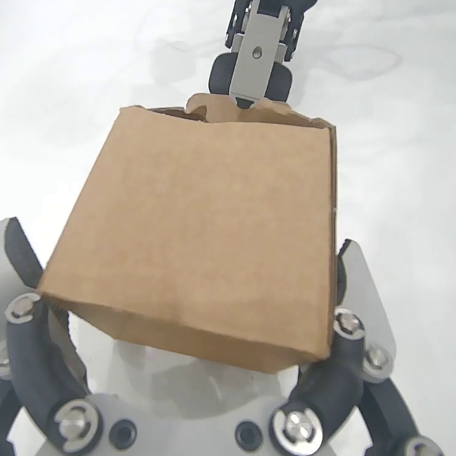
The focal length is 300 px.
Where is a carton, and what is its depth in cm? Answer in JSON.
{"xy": [207, 229], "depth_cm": 8.4}
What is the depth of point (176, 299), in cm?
7.6
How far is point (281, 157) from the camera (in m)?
0.099
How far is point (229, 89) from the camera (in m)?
0.188
